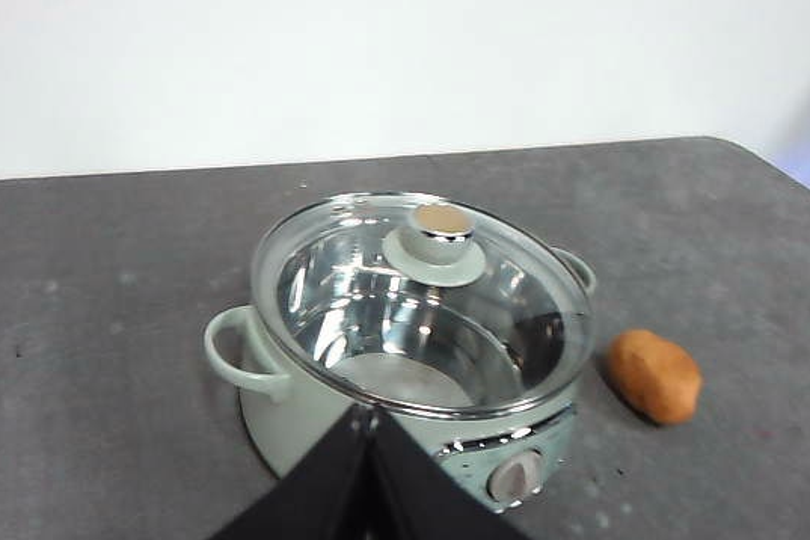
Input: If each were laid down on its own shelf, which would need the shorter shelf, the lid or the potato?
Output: the potato
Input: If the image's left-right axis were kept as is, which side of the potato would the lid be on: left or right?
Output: left
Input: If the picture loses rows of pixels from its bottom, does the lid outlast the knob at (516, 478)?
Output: yes
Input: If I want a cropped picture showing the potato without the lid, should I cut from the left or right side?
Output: left
